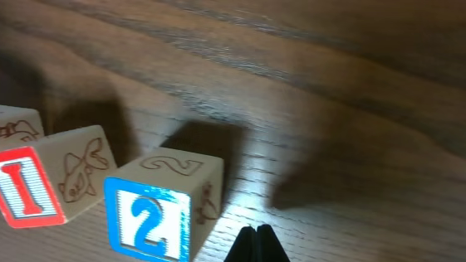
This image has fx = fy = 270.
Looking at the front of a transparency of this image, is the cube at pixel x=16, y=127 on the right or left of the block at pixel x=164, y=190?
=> left
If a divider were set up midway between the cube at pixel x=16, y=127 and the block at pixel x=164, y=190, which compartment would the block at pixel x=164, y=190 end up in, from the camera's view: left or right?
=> right
